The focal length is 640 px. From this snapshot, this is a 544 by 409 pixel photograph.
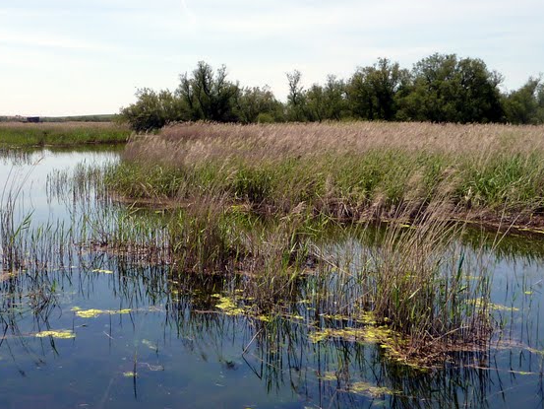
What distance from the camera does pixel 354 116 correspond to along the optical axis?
55.7 meters

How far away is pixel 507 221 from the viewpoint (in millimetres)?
12939

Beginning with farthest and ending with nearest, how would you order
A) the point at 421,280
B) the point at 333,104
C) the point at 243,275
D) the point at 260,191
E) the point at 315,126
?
the point at 333,104 → the point at 315,126 → the point at 260,191 → the point at 243,275 → the point at 421,280

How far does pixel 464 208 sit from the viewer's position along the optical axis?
12342 millimetres

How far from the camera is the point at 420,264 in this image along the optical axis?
6.22 m

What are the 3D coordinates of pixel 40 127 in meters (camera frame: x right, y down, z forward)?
(-20.62, -6.91, 55.05)

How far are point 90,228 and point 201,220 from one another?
3.35 metres

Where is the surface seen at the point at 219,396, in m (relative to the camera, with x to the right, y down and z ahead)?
(-0.41, 1.49, 4.93)

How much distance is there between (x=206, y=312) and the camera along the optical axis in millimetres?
6863

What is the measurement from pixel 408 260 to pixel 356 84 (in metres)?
51.8

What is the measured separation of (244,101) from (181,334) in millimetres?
46028

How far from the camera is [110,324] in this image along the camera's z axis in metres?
6.43

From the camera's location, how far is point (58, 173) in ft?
58.9

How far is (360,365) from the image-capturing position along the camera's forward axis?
18.4 feet

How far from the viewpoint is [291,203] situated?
10.5m

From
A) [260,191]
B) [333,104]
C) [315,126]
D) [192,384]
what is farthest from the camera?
[333,104]

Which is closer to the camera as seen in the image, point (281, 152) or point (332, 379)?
point (332, 379)

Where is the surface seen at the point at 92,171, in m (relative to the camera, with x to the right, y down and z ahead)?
(-5.04, -0.92, 17.54)

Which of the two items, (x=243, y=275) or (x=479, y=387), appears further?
(x=243, y=275)

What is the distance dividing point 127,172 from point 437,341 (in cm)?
1169

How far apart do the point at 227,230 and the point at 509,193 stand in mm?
6160

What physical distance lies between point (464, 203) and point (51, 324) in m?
7.87
